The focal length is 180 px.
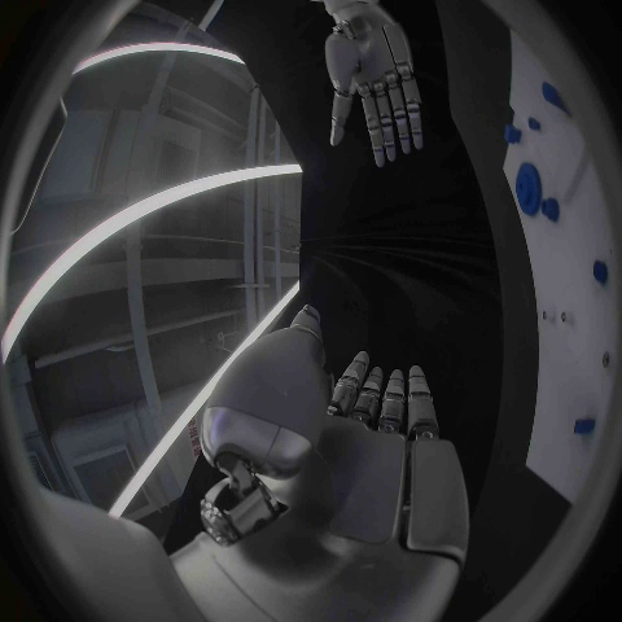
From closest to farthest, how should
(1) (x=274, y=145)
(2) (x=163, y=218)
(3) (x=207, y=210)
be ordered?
1. (2) (x=163, y=218)
2. (3) (x=207, y=210)
3. (1) (x=274, y=145)

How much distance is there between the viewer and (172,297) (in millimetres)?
1681

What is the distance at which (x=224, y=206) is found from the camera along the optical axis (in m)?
2.04

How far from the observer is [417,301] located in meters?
0.80

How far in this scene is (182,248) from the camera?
1.69m

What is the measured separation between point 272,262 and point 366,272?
2035mm

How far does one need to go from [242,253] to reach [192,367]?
1.45 metres

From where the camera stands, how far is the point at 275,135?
2544 mm

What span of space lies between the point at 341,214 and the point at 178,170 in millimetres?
2107

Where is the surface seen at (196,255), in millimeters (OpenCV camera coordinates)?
(-1449, -568, 1836)

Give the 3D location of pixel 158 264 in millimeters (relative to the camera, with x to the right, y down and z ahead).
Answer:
(-1656, -414, 1412)

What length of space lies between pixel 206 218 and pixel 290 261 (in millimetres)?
1538

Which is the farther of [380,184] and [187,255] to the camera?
[187,255]

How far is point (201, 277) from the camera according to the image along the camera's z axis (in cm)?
183.4

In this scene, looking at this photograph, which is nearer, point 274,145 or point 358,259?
point 358,259

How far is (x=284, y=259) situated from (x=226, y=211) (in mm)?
1175

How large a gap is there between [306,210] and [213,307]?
1.55 metres

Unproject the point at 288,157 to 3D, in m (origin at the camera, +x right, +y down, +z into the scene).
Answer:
(-0.485, -2.361, 2.806)

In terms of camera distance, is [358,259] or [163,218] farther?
[163,218]

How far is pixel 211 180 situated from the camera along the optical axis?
45.11 inches

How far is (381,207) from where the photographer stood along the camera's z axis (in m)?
0.99

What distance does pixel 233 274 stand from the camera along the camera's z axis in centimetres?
218.3

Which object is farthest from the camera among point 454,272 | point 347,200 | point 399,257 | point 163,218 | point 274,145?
point 274,145
